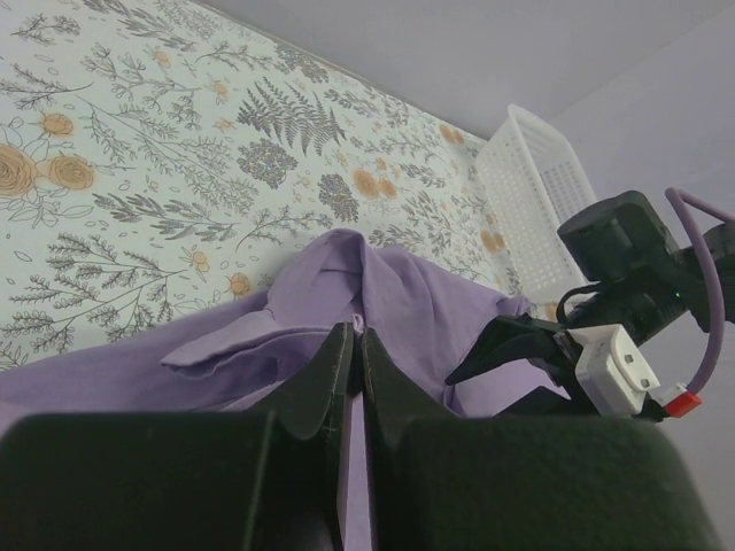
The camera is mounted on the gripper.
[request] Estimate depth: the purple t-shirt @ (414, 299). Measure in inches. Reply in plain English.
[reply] The purple t-shirt @ (414, 299) lies at roughly 19.5 inches from the camera.
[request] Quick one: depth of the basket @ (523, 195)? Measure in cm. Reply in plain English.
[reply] Looking through the camera, the basket @ (523, 195) is about 70.5 centimeters away.
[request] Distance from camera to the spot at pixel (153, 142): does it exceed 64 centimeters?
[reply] No.
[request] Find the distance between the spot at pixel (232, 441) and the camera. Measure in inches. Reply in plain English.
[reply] The spot at pixel (232, 441) appears at a camera distance of 1.2 inches.
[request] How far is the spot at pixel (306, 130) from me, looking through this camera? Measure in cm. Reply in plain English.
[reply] From the lens, the spot at pixel (306, 130) is about 51.0 centimeters away.
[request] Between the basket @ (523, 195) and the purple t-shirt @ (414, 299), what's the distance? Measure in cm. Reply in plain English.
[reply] In the real scene, the basket @ (523, 195) and the purple t-shirt @ (414, 299) are separated by 32.6 centimeters, point to point.
